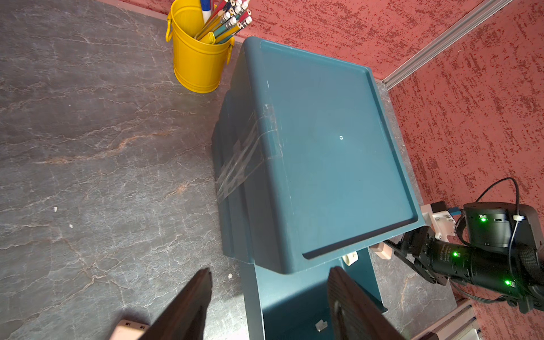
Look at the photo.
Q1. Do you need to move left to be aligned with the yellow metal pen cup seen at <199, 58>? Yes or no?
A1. Yes.

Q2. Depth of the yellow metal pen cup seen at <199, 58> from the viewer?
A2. 321 mm from the camera.

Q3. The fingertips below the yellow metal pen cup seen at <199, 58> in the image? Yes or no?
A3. Yes.

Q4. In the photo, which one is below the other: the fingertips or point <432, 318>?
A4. Point <432, 318> appears below the fingertips in the photo.

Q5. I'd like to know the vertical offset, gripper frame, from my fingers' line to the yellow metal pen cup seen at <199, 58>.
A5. Around 98 mm up, I think.

